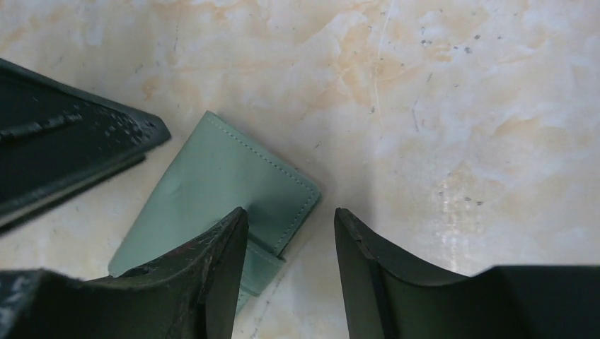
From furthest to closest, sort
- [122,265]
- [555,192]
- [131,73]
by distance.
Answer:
[131,73] > [122,265] > [555,192]

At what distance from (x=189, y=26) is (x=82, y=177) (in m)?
0.11

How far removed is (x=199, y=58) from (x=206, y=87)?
1.9cm

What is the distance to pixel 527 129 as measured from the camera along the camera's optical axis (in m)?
0.14

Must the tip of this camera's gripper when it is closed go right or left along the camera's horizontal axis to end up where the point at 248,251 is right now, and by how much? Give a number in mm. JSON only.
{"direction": "left", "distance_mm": 22}

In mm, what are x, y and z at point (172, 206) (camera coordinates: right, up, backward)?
(-68, -19, -162)

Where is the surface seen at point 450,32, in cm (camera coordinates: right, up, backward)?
(7.6, 7.0, -15.3)

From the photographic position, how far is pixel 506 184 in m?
0.14

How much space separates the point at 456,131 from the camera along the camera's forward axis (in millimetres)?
150

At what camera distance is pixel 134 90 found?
0.615ft

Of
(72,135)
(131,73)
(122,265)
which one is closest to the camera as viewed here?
(72,135)

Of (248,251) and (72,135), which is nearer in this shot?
(72,135)

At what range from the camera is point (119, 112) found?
0.13m

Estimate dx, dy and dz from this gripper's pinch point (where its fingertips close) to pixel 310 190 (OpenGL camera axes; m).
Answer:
(0.009, 0.011, -0.002)

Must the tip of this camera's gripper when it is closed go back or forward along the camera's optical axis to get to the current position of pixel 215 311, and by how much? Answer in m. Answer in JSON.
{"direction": "back", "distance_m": 0.058}

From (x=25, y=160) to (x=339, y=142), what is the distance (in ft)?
0.43

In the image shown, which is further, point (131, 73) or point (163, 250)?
point (131, 73)

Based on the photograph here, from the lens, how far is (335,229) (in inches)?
5.87

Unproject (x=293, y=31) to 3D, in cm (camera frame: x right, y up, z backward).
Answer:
(-0.4, 7.8, -16.9)

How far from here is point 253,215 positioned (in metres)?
0.15

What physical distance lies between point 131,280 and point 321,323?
11.8 cm

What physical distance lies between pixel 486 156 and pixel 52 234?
0.26m

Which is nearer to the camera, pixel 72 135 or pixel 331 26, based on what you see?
pixel 72 135

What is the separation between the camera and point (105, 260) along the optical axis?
0.610 ft

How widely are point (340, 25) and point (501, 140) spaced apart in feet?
0.33

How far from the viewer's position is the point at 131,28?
0.625 feet

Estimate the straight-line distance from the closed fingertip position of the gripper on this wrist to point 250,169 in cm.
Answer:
3.0
